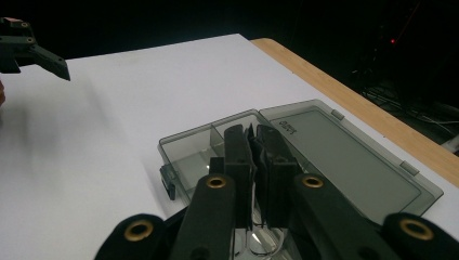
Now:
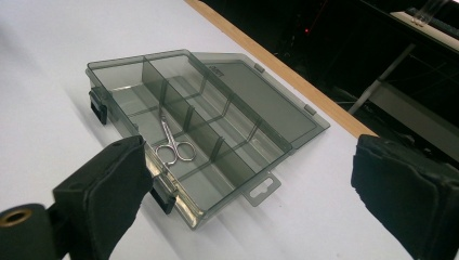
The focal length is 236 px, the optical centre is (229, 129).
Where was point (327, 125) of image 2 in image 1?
[439, 192]
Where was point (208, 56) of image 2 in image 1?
[278, 110]
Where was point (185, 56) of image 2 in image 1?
[253, 115]
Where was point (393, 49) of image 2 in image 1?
out of view
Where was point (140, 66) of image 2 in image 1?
[208, 133]
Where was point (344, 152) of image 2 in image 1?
out of view
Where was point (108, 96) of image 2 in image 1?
[175, 176]
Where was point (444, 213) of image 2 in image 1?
on the gripper
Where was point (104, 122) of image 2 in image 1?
[173, 198]
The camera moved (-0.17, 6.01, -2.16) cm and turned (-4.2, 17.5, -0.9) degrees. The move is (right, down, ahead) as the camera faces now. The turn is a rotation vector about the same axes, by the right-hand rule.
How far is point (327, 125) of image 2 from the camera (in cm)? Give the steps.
Match in image 1: (439, 192)
Lens distortion: small
With the camera's turn undone = (439, 192) rotated by (4.2, -17.5, 0.9) degrees = (332, 166)
Shift in y = 166 - 125 = 41 px
Pixels from centre = 166 - 129 = 37 px
Depth = (focal length * move down - pixels from centre * move ahead) / shift = (236 * 6.01 - 37 * (-2.16)) / 41 = (1418.36 - (-79.92)) / 41 = 1498.28 / 41 = 36.5 cm
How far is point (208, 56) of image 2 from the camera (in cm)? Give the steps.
Match in image 1: (278, 110)
Lens distortion: small
With the camera's turn undone = (278, 110) rotated by (4.2, -17.5, 0.9) degrees = (206, 93)
Shift in y = 93 - 56 = 37 px
Pixels from centre = 93 - 129 = -36 px
Depth = (focal length * move down - pixels from centre * move ahead) / shift = (236 * 6.01 - (-36) * (-2.16)) / 37 = (1418.36 - 77.76) / 37 = 1340.6 / 37 = 36.2 cm
